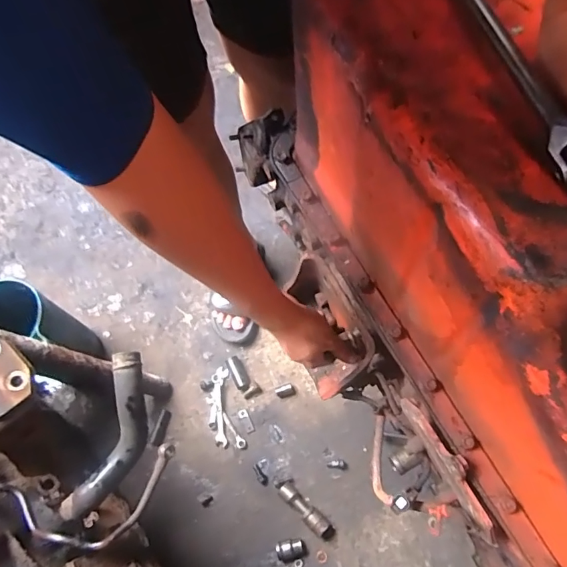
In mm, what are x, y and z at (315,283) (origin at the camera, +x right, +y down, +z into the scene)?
(51, 2, 676)

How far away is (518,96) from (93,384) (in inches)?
43.81

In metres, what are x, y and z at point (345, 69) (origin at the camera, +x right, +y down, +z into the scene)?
(0.056, -0.185, 0.399)

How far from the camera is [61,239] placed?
4.365 feet

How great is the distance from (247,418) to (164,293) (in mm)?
403

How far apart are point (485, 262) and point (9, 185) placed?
1.49 m

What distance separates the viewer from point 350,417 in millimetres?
1025

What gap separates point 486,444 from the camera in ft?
1.45

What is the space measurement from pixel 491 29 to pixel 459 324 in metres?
0.24

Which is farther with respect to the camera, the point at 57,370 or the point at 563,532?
the point at 57,370

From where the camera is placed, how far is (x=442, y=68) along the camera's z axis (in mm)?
368

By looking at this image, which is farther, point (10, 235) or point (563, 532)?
point (10, 235)

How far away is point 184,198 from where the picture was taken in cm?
37.6

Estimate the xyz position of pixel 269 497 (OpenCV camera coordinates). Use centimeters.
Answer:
(-3.0, 48.2, 96.8)

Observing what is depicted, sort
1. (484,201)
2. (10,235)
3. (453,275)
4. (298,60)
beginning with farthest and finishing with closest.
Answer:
(10,235) → (298,60) → (453,275) → (484,201)

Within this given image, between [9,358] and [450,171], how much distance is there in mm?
661

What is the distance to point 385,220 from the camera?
43.9 cm

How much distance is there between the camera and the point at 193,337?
1.14 m

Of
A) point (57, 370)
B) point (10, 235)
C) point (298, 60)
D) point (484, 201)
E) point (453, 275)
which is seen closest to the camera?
point (484, 201)

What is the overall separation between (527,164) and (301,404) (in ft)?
2.72

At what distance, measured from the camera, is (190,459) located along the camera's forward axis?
1.03m

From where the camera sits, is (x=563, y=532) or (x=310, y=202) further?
(x=310, y=202)

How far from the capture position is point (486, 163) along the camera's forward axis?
0.32 m
